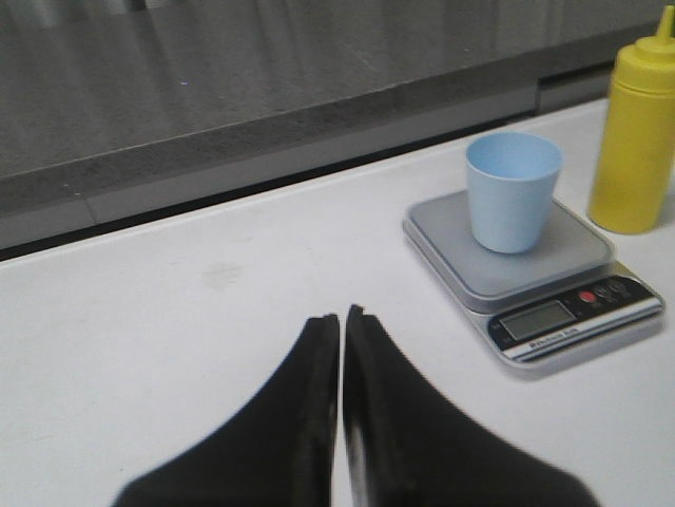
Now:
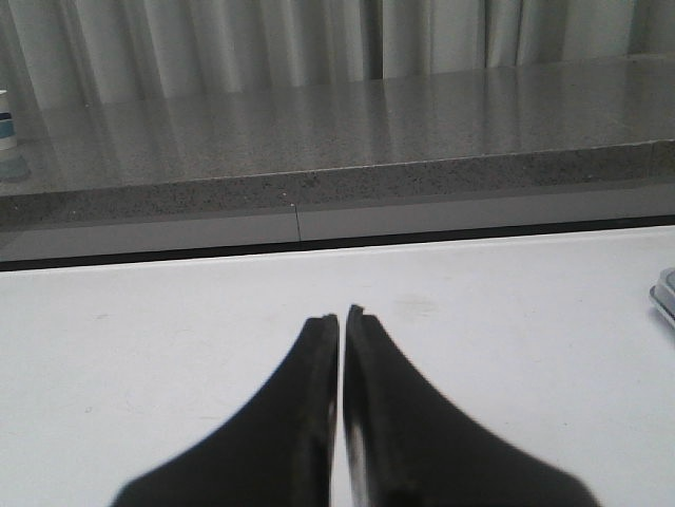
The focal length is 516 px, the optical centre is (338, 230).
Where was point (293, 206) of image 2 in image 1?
[79, 194]
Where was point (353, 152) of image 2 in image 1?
[131, 126]
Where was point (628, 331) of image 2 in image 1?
[387, 258]
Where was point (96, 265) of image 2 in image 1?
out of view
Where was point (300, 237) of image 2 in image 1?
[94, 220]
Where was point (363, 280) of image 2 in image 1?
[169, 256]
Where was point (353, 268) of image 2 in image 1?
[158, 245]
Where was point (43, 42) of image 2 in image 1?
out of view
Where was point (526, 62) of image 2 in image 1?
out of view
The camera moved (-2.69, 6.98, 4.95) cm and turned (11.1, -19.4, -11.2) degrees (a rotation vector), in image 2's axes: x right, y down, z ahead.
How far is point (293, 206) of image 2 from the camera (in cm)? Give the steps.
Same point in image 1: (79, 194)
Lens distortion: small
With the camera's turn undone = (79, 194) rotated by (-11.1, 19.4, 11.2) degrees = (273, 265)
Parallax in y = 265 − 206 = 59 px
Pixels from centre = 265 − 230 = 35 px
Depth = (focal length × move down − pixels from centre × move ahead) ÷ parallax = (516 × 6.98 − 35 × 4.95) ÷ 59 = (3601.68 − 173.25) ÷ 59 = 3428.43 ÷ 59 = 58.1 cm
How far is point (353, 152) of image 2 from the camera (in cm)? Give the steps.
Same point in image 1: (131, 126)
Lens distortion: small
With the camera's turn undone = (131, 126) rotated by (-11.1, 19.4, 11.2) degrees = (330, 213)
Parallax in y = 213 − 152 = 61 px
Pixels from centre = 213 − 230 = -17 px
Depth = (focal length × move down − pixels from centre × move ahead) ÷ parallax = (516 × 6.98 − (-17) × 4.95) ÷ 61 = (3601.68 − (-84.15)) ÷ 61 = 3685.83 ÷ 61 = 60.4 cm
